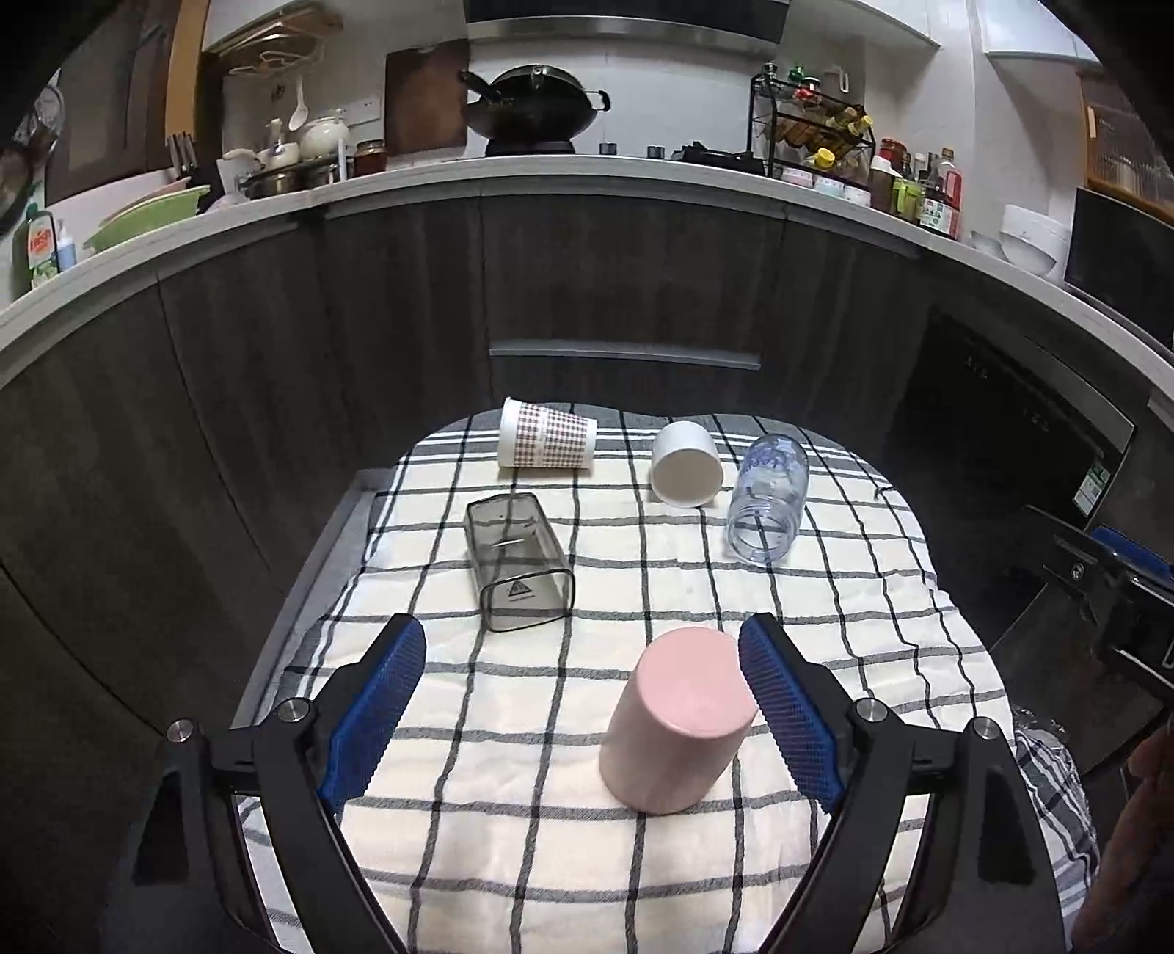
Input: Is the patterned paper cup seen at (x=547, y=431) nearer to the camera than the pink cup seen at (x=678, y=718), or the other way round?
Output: The pink cup
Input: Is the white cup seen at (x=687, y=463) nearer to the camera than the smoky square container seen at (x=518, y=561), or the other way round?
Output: The smoky square container
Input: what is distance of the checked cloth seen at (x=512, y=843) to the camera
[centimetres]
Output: 19.6 cm
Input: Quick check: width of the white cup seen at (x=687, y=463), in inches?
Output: 2.6 in
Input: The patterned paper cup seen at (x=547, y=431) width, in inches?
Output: 2.4 in
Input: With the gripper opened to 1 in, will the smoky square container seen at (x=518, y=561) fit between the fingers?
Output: Nope
